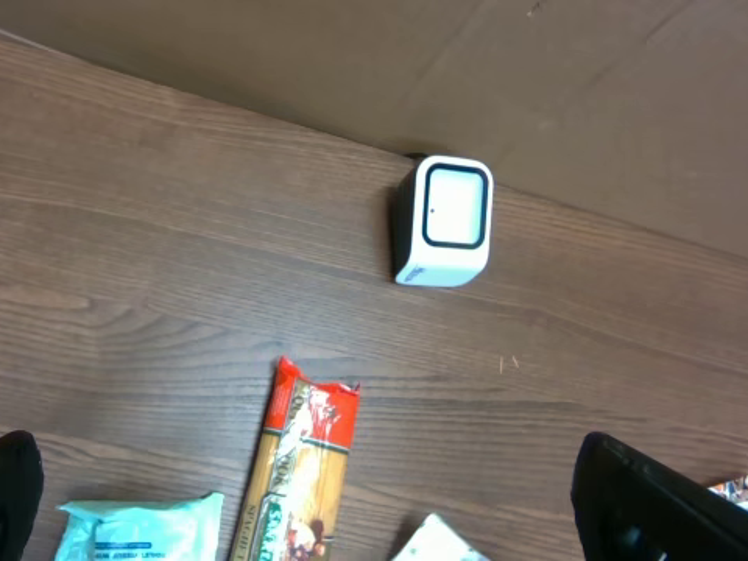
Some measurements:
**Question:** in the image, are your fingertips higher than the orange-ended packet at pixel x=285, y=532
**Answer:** Yes.

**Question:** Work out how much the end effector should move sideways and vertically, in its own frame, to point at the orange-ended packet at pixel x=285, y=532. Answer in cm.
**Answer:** Left by 1.3 cm, then down by 30.7 cm.

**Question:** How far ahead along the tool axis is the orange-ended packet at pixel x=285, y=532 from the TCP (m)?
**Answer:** Around 0.220 m.

